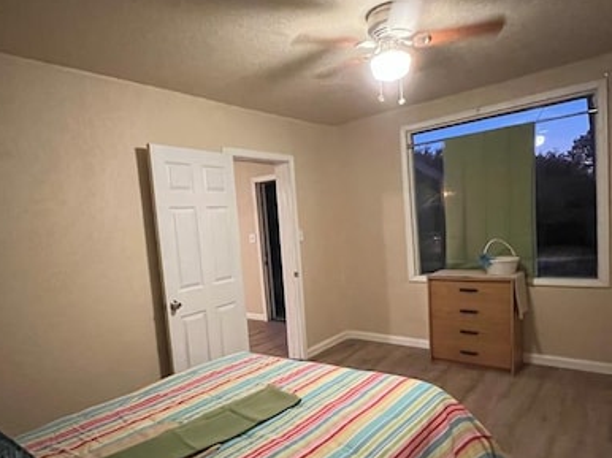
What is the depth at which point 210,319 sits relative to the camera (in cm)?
321

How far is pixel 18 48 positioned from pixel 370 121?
315 centimetres

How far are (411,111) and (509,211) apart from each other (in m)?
1.30

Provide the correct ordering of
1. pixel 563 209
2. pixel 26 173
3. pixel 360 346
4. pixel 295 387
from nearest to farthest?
pixel 295 387
pixel 26 173
pixel 563 209
pixel 360 346

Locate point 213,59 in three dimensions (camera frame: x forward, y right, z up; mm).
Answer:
(2718, -578, 1020)

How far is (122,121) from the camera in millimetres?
2912

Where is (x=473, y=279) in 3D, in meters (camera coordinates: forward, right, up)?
(3.65, 1.38, -0.44)

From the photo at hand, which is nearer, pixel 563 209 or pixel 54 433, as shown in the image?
pixel 54 433

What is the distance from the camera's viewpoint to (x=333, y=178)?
15.8 ft

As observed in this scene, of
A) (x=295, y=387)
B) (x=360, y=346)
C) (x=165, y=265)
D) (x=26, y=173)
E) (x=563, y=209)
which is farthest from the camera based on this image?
(x=360, y=346)

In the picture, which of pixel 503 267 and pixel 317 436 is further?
pixel 503 267

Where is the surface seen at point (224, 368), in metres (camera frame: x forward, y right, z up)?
(2.28, -0.45, -0.77)

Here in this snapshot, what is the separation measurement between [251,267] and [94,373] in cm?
365

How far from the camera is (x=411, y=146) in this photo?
4.37 meters

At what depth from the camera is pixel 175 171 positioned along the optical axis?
306 cm

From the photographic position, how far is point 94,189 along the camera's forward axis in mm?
2716

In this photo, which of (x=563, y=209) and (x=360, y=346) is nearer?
(x=563, y=209)

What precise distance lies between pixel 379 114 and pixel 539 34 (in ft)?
5.89

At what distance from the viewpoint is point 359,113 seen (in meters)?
4.41

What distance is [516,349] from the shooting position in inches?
139

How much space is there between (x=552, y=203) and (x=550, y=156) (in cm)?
38

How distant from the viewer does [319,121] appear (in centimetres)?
456

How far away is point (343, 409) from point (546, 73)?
10.5 ft
